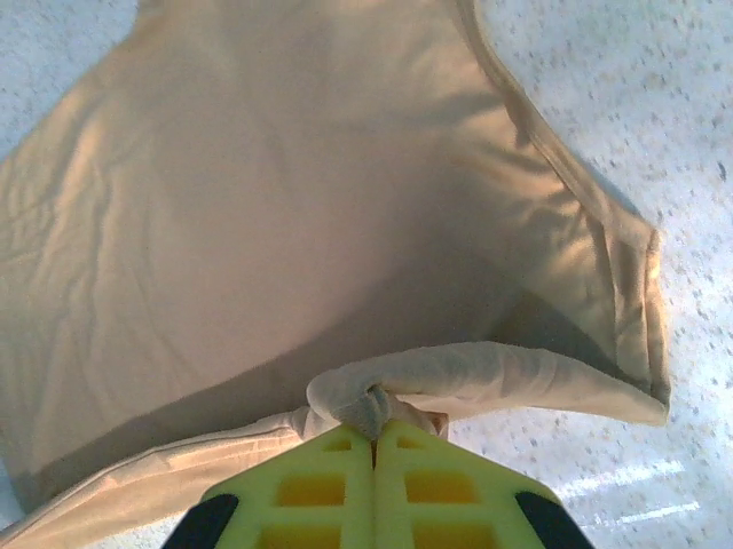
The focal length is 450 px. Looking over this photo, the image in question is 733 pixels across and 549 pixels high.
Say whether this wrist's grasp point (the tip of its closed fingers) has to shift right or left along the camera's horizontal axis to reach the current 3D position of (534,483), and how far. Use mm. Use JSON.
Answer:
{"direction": "right", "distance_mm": 23}

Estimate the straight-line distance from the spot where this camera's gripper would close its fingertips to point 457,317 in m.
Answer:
0.179

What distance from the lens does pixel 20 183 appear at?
415 millimetres

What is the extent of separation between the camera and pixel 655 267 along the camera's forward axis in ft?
0.738

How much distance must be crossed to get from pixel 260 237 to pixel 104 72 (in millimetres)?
206

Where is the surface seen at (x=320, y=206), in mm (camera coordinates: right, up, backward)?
(-32, 48, -296)

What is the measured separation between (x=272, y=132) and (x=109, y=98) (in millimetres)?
165

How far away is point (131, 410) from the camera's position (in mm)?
375

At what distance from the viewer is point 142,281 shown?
361 mm

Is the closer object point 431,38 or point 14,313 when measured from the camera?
point 431,38

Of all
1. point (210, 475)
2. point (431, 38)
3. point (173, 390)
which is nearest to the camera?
point (431, 38)

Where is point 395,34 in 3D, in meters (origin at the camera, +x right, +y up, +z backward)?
(0.017, 0.149, -0.271)

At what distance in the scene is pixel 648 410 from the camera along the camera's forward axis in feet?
0.732

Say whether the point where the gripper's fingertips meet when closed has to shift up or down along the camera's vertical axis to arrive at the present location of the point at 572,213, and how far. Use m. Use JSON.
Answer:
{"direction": "up", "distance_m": 0.070}

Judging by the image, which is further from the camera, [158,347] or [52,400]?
[52,400]

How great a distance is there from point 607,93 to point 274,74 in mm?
207

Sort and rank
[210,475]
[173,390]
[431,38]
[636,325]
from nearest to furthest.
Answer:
[636,325], [431,38], [210,475], [173,390]

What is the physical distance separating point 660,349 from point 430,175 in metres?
0.154

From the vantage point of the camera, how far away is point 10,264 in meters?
0.428

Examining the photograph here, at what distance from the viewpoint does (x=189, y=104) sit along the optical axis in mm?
334

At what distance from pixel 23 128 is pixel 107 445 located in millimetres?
300

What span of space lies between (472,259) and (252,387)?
182 mm

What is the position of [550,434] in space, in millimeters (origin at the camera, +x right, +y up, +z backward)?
(102, -87, -248)

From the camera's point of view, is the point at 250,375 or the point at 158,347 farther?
the point at 158,347

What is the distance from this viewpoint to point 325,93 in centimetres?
29.1

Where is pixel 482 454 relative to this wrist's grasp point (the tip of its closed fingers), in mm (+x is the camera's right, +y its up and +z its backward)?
(66, -69, -170)

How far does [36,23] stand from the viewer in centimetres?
39.6
